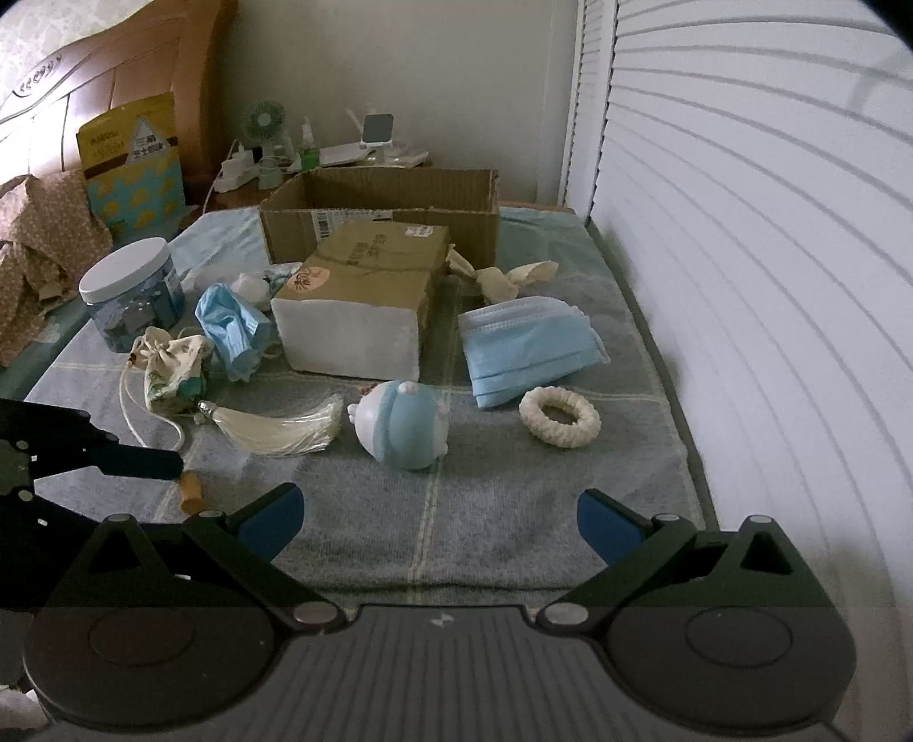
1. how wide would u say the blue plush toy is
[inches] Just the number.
1.9
